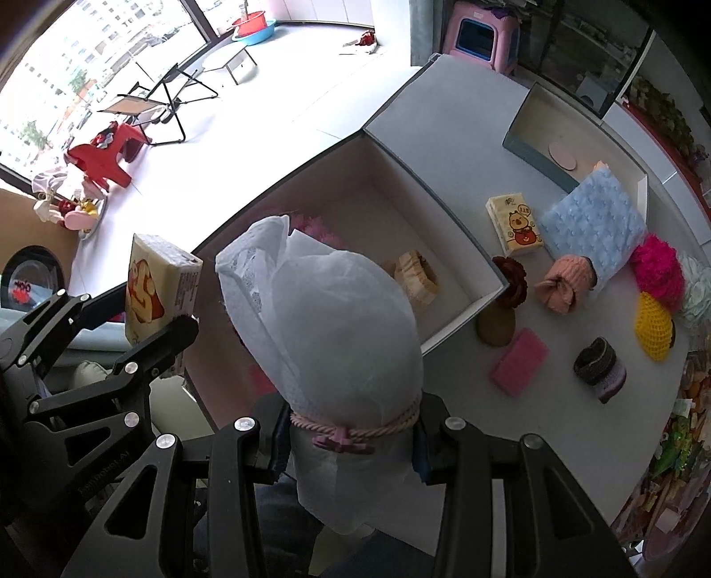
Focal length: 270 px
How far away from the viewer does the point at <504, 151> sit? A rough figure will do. It's roughly 30 centimeters from the lens.
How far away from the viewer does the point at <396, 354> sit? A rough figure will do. It's roughly 8 centimeters from the lens.
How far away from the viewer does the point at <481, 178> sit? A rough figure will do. It's roughly 30 centimeters from the lens.
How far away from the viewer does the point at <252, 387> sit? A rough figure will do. It's roughly 28 centimeters from the lens.
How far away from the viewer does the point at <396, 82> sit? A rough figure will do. It's roughly 107 centimeters from the lens.
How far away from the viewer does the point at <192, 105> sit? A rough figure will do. It's roughly 123 centimeters from the lens.
